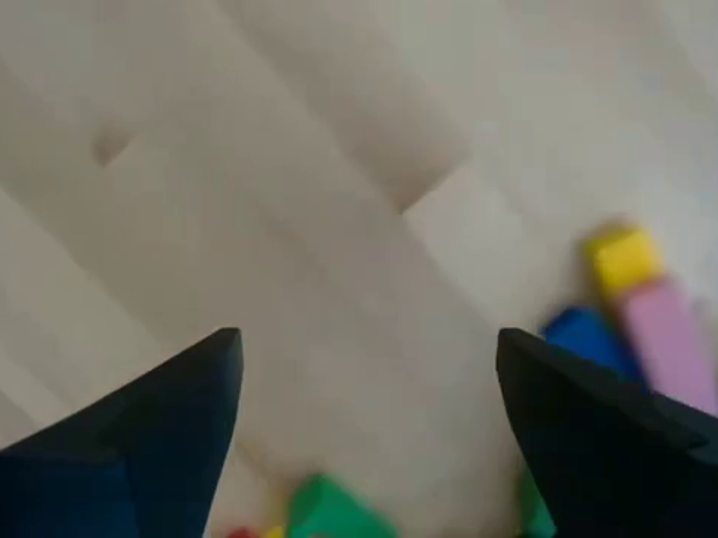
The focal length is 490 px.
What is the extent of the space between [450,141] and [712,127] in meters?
0.115

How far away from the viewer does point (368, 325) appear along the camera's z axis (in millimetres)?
252

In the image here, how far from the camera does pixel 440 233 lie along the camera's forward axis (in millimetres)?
238

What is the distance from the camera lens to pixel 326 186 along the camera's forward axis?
23.3 centimetres

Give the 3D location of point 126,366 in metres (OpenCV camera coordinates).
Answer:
(-0.129, 0.054, 0.261)

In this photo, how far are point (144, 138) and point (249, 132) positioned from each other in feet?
0.170

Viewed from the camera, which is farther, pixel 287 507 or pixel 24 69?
pixel 287 507

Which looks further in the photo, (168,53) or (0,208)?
(0,208)

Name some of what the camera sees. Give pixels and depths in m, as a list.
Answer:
- pink group (667, 344): 0.222 m

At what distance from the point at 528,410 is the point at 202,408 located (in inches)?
2.44

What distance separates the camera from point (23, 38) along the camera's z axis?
0.711ft

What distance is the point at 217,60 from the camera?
0.717ft

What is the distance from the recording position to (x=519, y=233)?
0.238m

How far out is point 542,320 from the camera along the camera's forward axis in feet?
0.817

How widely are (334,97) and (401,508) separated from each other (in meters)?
0.228

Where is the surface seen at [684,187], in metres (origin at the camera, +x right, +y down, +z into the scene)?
(0.149, -0.037, 0.230)

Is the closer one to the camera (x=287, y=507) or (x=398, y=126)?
(x=398, y=126)

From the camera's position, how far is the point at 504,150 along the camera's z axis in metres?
0.227
